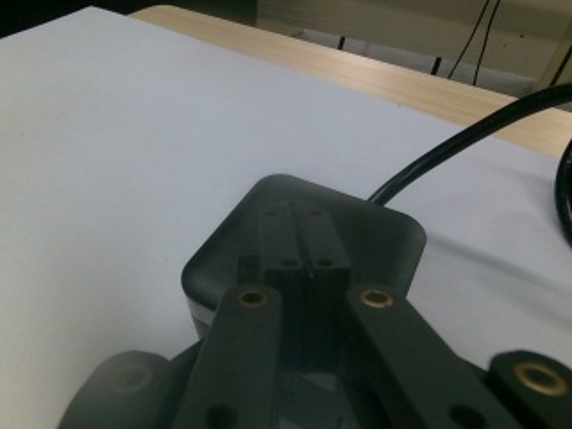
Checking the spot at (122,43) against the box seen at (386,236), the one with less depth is the box seen at (386,236).
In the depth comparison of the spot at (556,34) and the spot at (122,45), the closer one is the spot at (122,45).
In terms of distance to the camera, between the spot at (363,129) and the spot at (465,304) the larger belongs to the spot at (363,129).
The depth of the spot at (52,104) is 28.7 cm.
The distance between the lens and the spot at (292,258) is 8.0 cm.
